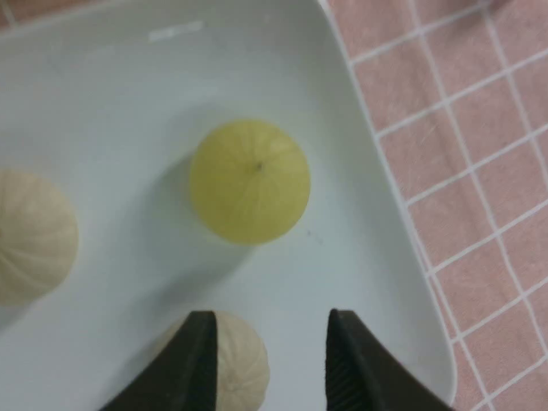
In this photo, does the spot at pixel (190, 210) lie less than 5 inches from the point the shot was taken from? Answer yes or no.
no
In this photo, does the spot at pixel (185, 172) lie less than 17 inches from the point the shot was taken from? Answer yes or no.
yes
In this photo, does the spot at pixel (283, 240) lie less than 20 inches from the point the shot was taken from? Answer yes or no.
yes
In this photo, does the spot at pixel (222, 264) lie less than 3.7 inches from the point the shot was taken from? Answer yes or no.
no
